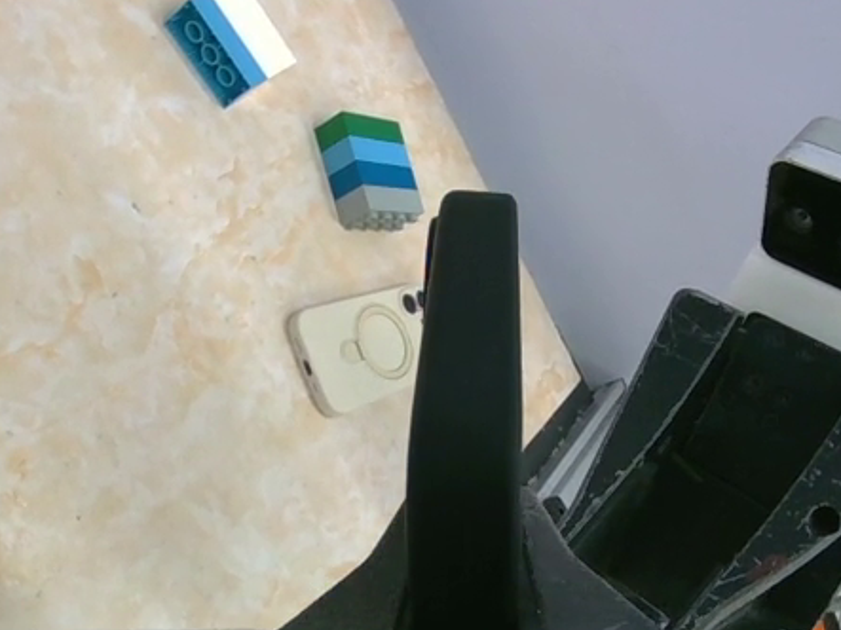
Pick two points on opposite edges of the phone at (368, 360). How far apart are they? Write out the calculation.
Physical size ≈ 7.5 cm
Edges: (352, 298), (379, 399)
Size in pixels = √((379 − 352)² + (399 − 298)²) = 105 px
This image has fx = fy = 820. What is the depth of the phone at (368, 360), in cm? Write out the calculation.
Depth = focal length × physical size / size in pixels = 820 × 7.5 / 105 = 58.6 cm
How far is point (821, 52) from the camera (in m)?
0.67
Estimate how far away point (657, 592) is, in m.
0.25
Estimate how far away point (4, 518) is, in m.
0.38
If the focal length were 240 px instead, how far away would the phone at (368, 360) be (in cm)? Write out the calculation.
Depth = focal length × physical size / size in pixels = 240 × 7.5 / 105 = 17.1 cm
